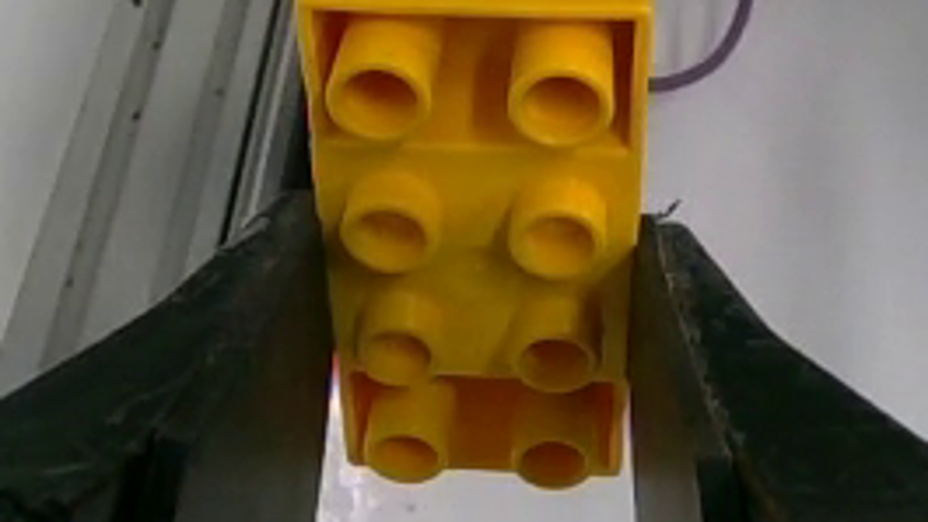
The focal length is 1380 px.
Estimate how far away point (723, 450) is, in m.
0.082
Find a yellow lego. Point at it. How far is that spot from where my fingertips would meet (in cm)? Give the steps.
Where the fingertips would meet: at (479, 243), depth ≈ 14.9 cm
Yellow lego: at (478, 96), depth ≈ 12.8 cm
Ahead = object depth - fingertip depth = 12.8 - 14.9 = -2.1 cm
Right of the fingertips ≈ 0.1 cm
Down from the fingertips ≈ -1.6 cm
Straight-line distance = sqrt(ahead^2 + right^2 + down^2) = sqrt((-2.1)^2 + 0.1^2 + (-1.6)^2) = 2.6 cm
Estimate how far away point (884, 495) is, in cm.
7.4
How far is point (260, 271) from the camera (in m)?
0.121
